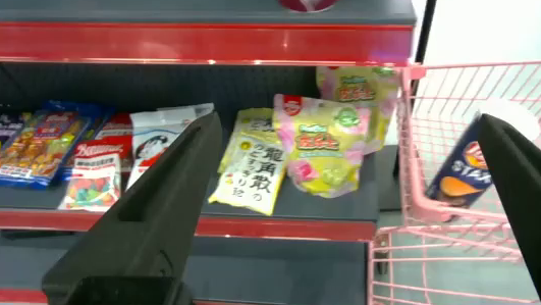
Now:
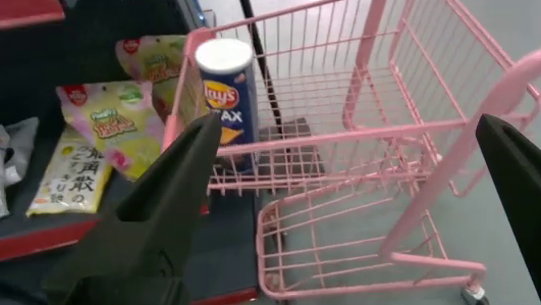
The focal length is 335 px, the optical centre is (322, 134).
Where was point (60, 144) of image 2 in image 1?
[237, 137]
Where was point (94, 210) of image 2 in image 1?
[270, 212]
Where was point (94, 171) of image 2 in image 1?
[271, 173]
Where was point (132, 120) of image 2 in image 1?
[339, 141]
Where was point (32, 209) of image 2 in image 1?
[214, 197]
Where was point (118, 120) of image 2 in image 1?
[325, 138]
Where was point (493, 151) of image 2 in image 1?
on the gripper
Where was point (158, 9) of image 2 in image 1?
hidden
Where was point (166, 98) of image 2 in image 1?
hidden
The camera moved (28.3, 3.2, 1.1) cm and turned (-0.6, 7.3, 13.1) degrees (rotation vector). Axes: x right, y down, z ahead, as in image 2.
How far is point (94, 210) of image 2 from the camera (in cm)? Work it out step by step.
In image 1: (270, 212)
Lens distortion: small
With the camera's turn undone = (270, 212) rotated by (0.6, -7.3, -13.1) degrees = (245, 225)
Shift in x = 245 - 94 = 151 px
Pixels from centre = 245 - 322 = -77 px
Depth = (focal length · move right - pixels from centre · move ahead) / shift = (335 · 28.3 - (-77) · 1.1) / 151 = (9480.5 - (-84.7)) / 151 = 9565.2 / 151 = 63.3 cm
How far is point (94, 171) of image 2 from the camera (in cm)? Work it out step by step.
In image 1: (271, 173)
Lens distortion: small
With the camera's turn undone = (271, 173) rotated by (0.6, -7.3, -13.1) degrees = (237, 186)
Shift in x = 237 - 94 = 143 px
Pixels from centre = 237 - 322 = -85 px
Depth = (focal length · move right - pixels from centre · move ahead) / shift = (335 · 28.3 - (-85) · 1.1) / 143 = (9480.5 - (-93.5)) / 143 = 9574 / 143 = 67.0 cm
